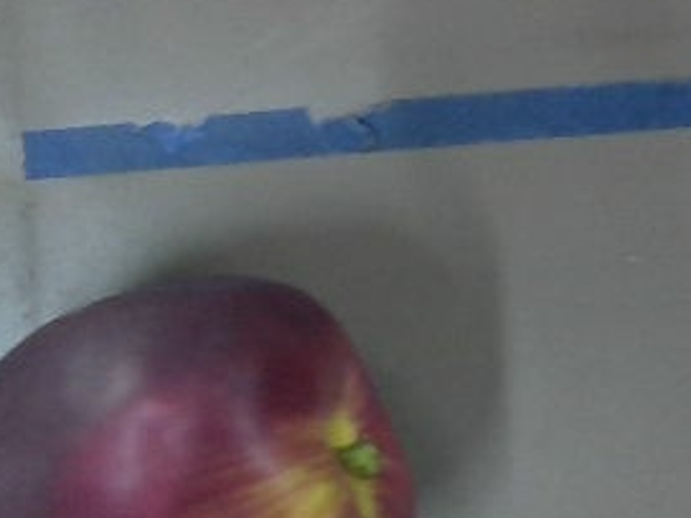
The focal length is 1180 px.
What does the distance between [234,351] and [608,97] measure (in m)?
0.09

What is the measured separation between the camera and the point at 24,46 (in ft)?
0.78

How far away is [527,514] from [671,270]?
0.06 meters

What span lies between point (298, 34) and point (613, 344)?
88mm

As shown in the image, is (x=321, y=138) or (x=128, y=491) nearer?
(x=128, y=491)

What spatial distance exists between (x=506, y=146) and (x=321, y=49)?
4.1 cm

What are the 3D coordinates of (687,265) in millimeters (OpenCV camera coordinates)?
(67, 1, 233)

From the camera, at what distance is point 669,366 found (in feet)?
0.78

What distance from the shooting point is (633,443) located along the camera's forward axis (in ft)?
0.79

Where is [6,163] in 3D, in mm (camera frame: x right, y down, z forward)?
(-70, -20, 241)

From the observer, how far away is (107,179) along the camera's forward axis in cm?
24.0

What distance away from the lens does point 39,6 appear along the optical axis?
0.24 meters

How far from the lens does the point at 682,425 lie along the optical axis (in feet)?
0.78

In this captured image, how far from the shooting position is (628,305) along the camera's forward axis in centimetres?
23.5

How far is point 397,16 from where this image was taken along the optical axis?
0.755 ft

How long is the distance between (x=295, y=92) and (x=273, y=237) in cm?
3.0

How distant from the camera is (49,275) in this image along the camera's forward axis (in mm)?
244

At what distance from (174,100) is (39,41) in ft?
0.10

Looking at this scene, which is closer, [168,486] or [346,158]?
[168,486]

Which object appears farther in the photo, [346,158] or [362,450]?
[346,158]

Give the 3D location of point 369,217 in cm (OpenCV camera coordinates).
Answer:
(0.5, -0.8, 23.7)
